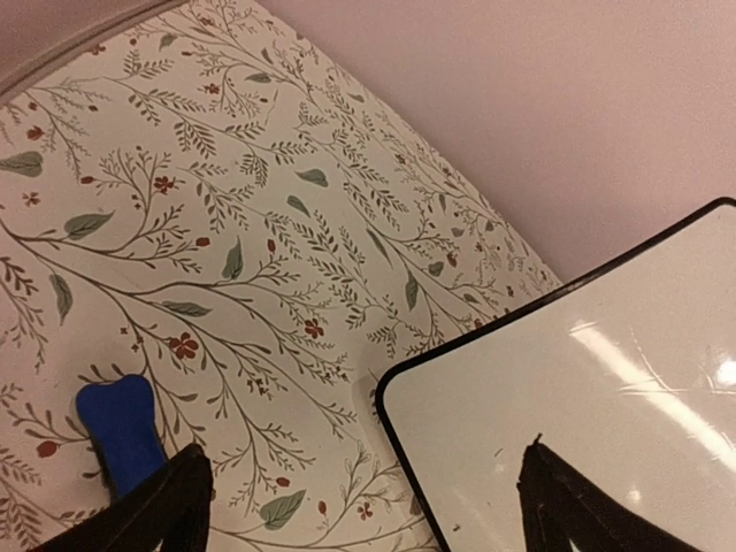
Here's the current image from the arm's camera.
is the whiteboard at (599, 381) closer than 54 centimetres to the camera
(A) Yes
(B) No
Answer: A
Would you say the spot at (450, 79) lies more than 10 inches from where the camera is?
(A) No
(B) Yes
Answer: B
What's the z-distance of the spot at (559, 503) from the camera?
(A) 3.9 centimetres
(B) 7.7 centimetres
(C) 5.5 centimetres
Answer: B
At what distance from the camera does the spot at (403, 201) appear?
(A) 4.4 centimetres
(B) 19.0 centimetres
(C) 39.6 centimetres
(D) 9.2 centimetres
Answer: C
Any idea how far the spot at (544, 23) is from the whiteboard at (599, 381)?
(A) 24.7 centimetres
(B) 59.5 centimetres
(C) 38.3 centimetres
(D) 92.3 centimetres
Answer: C
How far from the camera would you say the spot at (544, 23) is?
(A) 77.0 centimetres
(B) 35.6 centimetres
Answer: B
